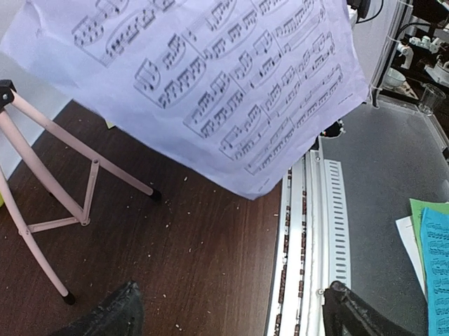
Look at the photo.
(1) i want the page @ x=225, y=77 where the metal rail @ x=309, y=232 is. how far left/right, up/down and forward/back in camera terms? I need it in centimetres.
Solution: Right: 14 cm, down: 16 cm, forward: 24 cm.
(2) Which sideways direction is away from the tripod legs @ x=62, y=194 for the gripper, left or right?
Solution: Right.
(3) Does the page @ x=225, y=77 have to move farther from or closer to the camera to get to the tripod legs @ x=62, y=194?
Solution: Farther.
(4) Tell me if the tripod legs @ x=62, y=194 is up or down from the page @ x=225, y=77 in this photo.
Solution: Down.
